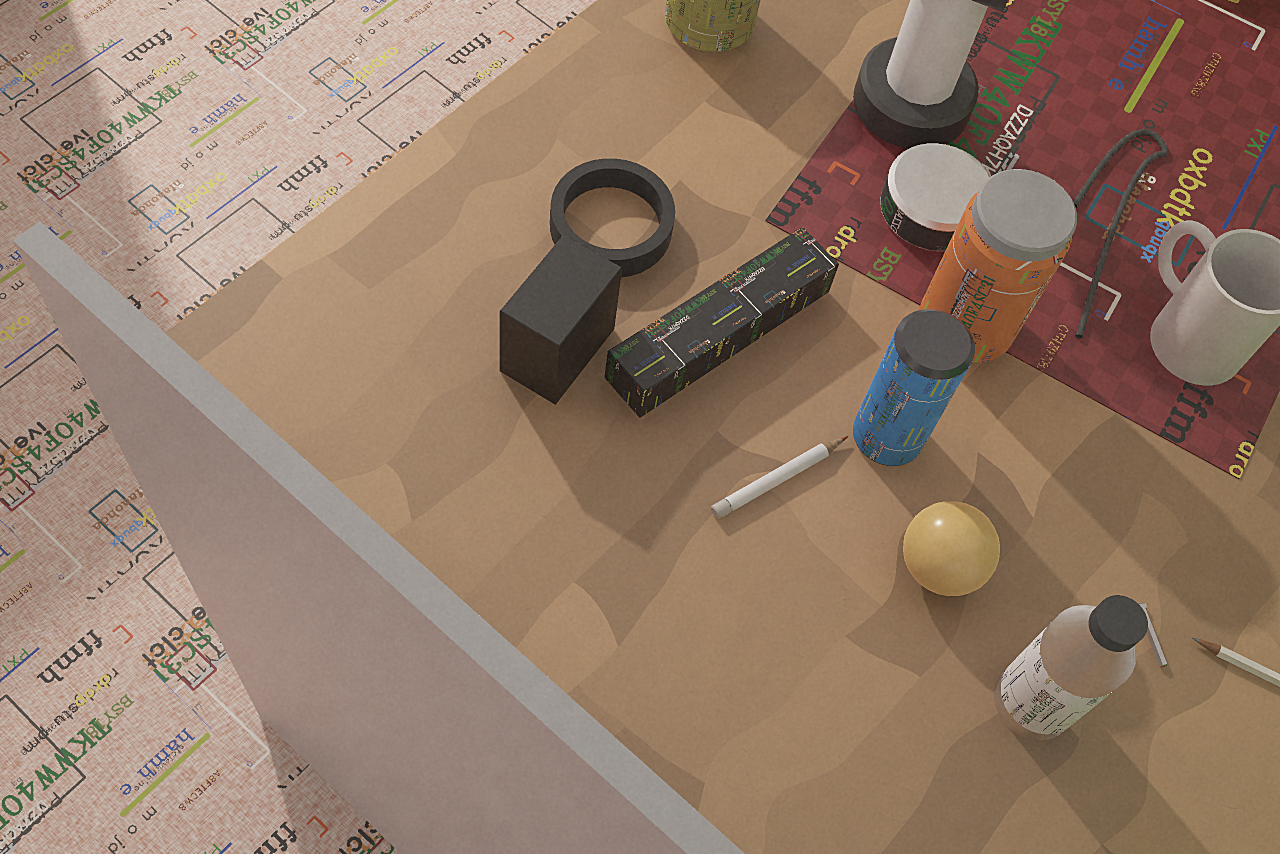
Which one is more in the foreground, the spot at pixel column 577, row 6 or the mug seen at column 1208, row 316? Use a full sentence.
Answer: For the spot at pixel column 577, row 6 versus the mug seen at column 1208, row 316, closer to the camera is the mug seen at column 1208, row 316.
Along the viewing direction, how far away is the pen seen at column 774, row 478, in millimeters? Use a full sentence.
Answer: The range from the camera to the pen seen at column 774, row 478 is 1004 mm.
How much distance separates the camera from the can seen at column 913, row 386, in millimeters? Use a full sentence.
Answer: Measured from the camera, the can seen at column 913, row 386 is 928 mm away.
